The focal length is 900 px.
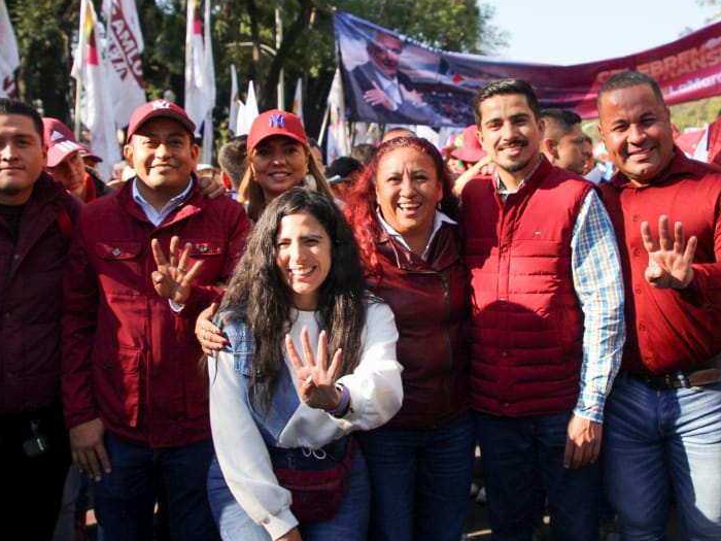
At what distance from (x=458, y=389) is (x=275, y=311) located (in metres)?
0.70

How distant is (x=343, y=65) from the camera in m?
7.94

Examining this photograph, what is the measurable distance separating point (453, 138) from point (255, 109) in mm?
4716

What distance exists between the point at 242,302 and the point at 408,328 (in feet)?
1.83

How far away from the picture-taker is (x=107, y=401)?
327 cm

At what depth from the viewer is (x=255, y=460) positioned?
2805mm

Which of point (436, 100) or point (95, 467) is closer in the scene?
point (95, 467)

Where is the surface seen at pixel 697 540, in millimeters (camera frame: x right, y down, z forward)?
(1115, 893, 2955)

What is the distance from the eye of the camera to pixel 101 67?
1085cm

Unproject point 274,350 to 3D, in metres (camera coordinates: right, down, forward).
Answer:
(-0.26, 0.25, 2.86)

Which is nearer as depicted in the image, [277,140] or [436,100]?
[277,140]

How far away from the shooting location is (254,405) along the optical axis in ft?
9.36

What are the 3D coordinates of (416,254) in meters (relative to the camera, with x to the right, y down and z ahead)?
(0.19, -0.06, 3.11)

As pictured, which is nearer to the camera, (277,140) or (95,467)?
(95,467)

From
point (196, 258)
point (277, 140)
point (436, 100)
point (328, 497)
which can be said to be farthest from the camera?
point (436, 100)

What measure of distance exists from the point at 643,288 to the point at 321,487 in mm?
1227

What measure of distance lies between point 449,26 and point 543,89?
1264 inches

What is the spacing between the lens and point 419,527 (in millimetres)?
3199

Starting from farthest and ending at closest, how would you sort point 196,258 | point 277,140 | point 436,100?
point 436,100, point 277,140, point 196,258

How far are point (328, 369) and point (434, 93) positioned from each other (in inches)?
215

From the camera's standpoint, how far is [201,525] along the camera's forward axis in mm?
3284

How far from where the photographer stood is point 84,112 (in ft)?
39.6

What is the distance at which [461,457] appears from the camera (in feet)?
10.4
